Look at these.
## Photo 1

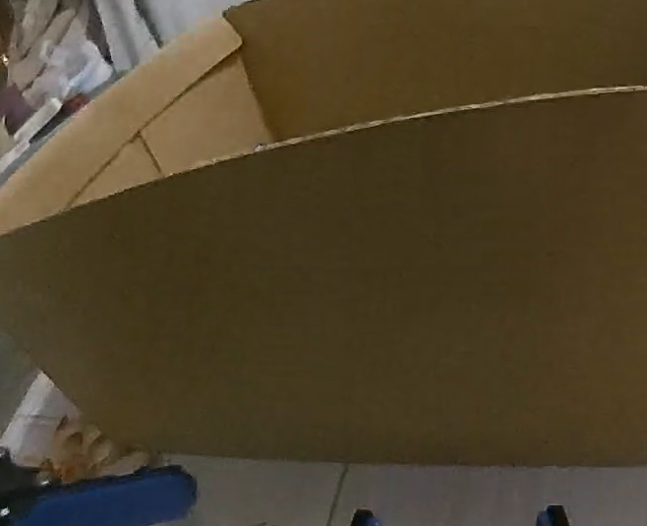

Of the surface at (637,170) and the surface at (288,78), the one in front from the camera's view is the surface at (637,170).
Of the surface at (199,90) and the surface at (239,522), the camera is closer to the surface at (239,522).
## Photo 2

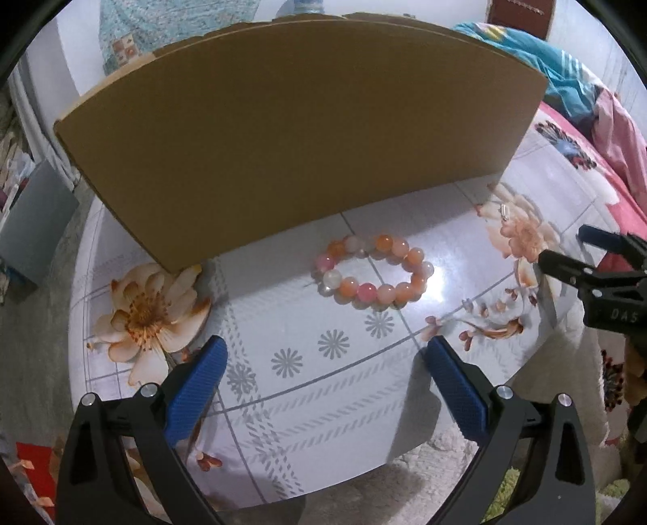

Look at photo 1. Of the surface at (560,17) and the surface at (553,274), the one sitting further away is the surface at (560,17).
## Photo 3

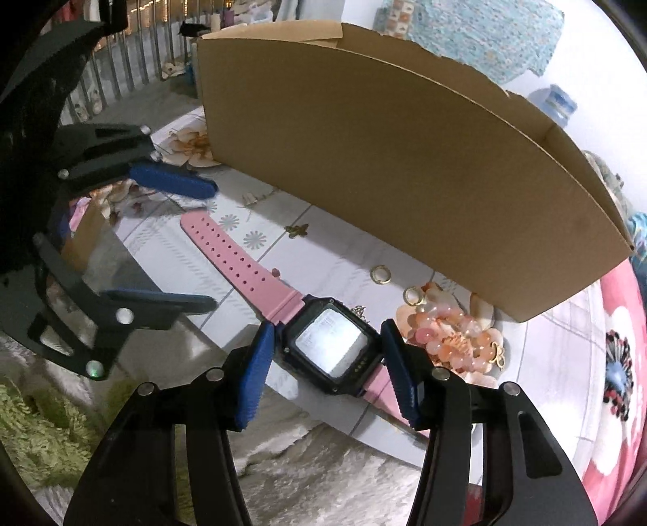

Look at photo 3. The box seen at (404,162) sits 4.5 in from the camera.
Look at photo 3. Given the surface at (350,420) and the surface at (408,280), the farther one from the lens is the surface at (408,280).
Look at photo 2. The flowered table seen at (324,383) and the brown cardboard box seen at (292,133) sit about 4.3 in from each other.
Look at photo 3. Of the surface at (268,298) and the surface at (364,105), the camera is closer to the surface at (364,105).
